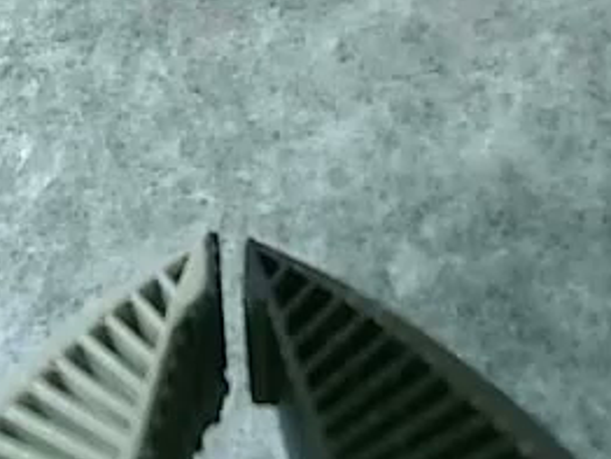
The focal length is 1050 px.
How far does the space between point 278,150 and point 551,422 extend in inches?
2.15

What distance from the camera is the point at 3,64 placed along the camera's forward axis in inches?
6.66

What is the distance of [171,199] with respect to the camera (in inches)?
6.32

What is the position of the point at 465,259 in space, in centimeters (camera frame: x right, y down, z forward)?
(2.3, 0.4, 15.0)

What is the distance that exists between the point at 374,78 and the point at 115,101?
41 millimetres

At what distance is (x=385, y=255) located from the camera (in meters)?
0.153

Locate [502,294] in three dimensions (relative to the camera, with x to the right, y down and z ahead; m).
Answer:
(0.028, 0.009, 0.149)

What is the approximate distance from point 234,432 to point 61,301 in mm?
33

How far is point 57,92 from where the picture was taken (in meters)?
0.166

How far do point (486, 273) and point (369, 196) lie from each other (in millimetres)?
20

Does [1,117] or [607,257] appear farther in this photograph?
[1,117]

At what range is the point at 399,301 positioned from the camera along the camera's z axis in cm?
15.2

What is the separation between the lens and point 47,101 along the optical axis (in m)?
0.167

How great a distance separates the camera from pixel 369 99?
0.508 ft

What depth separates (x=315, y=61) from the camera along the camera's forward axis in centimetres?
15.7

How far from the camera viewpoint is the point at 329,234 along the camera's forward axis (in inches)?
6.09

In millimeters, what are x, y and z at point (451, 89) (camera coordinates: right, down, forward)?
(21, -20, 152)

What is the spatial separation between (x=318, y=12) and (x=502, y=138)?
1.34 inches
